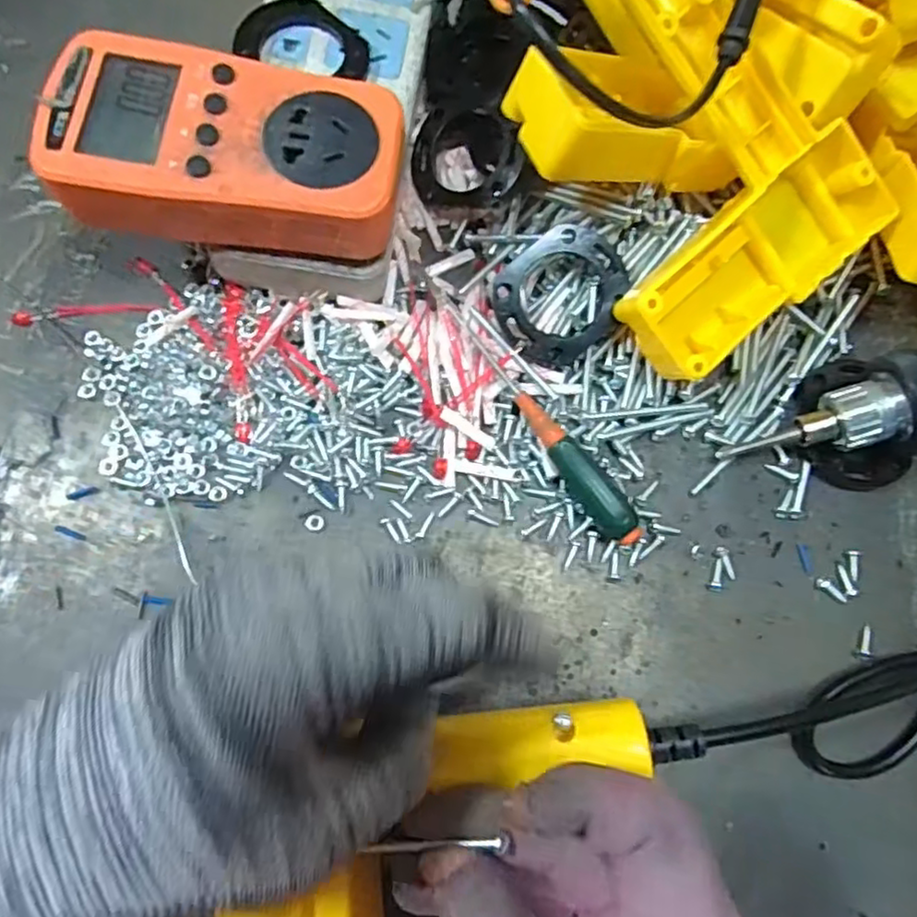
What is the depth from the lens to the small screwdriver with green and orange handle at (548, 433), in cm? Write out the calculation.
Edges: (451, 303), (633, 543)
True size across the view ≈ 13.0 cm
Apparent size = √((633 - 451)² + (543 - 303)²) = 301 px
Focal length ≈ 670 px
Distance = focal length · true size / apparent size = 670 · 13.0 / 301 = 28.9 cm
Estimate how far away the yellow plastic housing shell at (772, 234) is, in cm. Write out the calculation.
Edges: (645, 359), (869, 159)
True size across the view ≈ 12.9 cm
Apparent size = √((869 - 645)² + (359 - 159)²) = 300 px
Distance = focal length · true size / apparent size = 670 · 12.9 / 300 = 28.8 cm
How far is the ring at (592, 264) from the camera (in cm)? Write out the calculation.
Edges: (508, 340), (615, 251)
True size across the view ≈ 6.1 cm
Apparent size = √((615 - 508)² + (340 - 251)²) = 139 px
Distance = focal length · true size / apparent size = 670 · 6.1 / 139 = 29.4 cm
